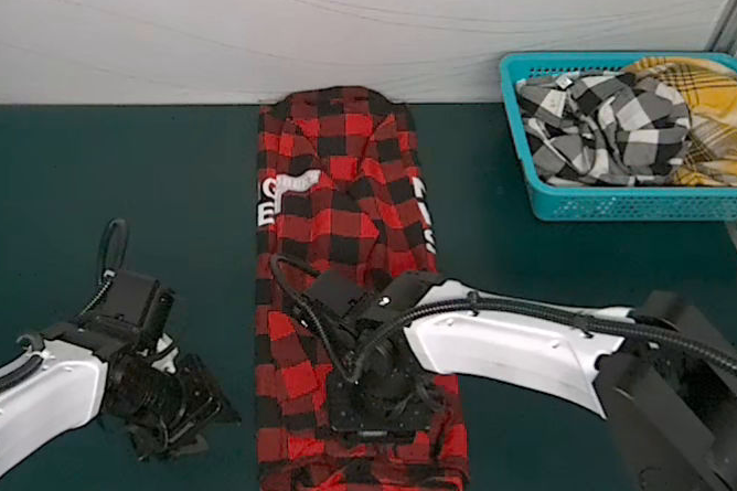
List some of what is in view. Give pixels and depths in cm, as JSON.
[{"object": "teal plastic basket", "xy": [516, 66], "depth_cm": 117.1}, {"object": "yellow plaid shirt", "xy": [732, 139], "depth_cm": 105.2}, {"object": "black white checkered shirt", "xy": [596, 126], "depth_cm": 111.5}]
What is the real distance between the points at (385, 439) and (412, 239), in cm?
32.6
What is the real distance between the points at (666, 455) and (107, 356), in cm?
41.0
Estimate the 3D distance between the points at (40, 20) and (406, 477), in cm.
79.2
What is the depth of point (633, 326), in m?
0.534
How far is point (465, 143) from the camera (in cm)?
126.2
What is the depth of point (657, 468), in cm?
50.0
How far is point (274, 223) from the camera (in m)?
1.086
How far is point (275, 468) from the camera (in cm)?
86.2
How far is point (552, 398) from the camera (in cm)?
58.1
